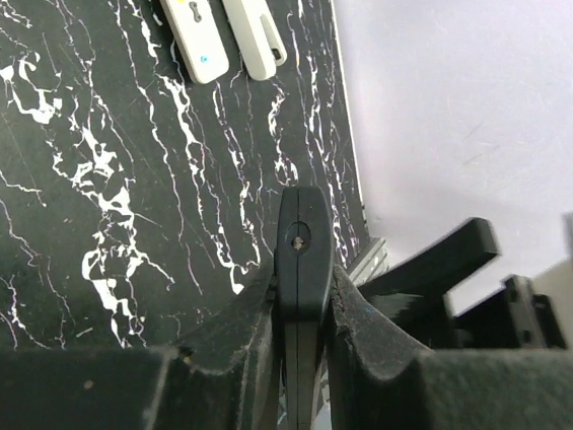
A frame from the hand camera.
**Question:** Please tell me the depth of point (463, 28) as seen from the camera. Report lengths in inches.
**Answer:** 26.6

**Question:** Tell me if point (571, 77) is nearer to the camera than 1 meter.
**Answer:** Yes

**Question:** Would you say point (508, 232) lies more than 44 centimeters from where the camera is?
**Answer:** Yes

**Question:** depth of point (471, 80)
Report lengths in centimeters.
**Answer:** 69.6

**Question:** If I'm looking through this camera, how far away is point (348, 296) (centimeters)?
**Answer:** 10.7

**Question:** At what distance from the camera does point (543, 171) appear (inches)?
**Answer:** 27.0

